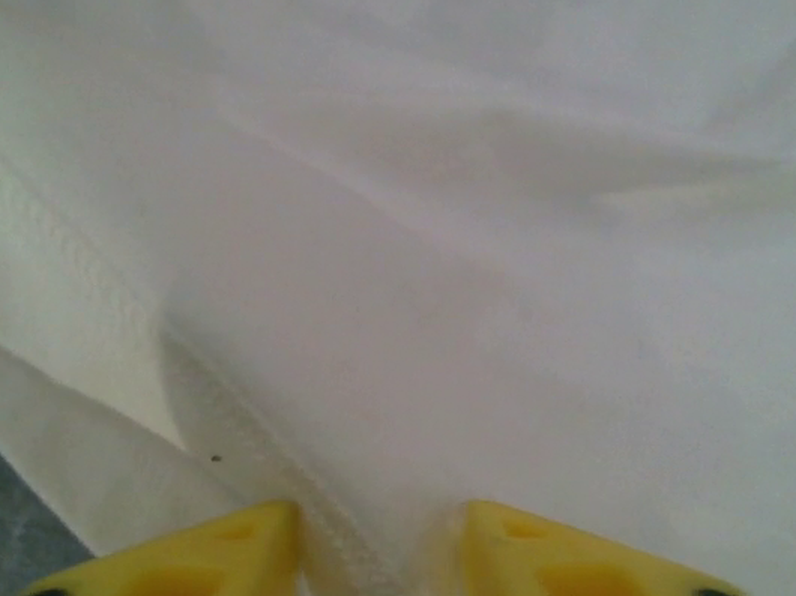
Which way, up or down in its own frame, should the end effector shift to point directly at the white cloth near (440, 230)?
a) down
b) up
b
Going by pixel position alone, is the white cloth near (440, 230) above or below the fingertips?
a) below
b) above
b
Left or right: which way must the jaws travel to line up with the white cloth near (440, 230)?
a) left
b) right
b
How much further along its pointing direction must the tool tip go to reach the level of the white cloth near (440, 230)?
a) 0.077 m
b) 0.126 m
a
